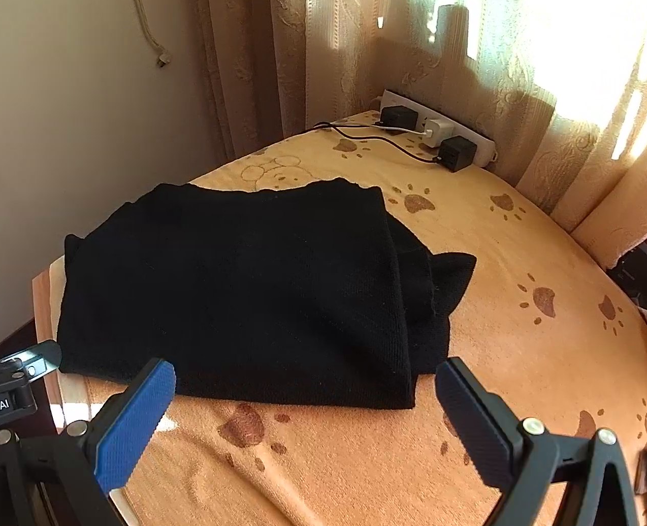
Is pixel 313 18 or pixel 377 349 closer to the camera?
pixel 377 349

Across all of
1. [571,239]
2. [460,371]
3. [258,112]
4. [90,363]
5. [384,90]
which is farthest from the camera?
[258,112]

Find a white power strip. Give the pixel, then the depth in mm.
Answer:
(483, 149), 429 mm

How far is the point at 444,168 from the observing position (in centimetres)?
43.7

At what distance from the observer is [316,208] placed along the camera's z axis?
334 millimetres

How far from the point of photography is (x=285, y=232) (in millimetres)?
306

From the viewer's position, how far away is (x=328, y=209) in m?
0.333

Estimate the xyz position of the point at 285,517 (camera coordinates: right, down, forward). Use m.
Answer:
(-0.025, 0.185, 0.169)

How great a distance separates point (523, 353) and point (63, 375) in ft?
1.518

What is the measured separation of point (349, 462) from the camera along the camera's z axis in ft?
0.664

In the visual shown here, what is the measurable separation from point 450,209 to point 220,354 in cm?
32.2

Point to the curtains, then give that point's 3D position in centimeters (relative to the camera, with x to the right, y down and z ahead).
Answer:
[413, 25], at (15.6, -39.8, 39.3)

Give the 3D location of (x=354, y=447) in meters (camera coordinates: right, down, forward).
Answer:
(0.025, 0.143, 0.210)

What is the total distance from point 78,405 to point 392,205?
1.356 feet

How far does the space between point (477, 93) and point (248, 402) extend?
0.509 meters

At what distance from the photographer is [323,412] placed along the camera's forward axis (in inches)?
8.96

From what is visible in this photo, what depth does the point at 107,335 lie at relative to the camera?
22.8 centimetres

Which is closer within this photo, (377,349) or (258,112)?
(377,349)

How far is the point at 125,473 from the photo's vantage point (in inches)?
2.26

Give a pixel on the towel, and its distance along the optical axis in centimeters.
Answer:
[336,483], 19.1 centimeters
